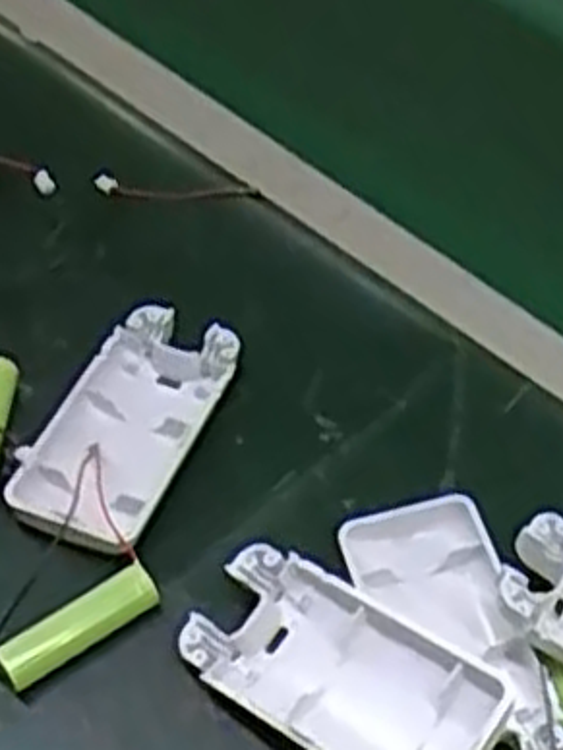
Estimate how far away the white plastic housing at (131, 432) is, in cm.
42.6
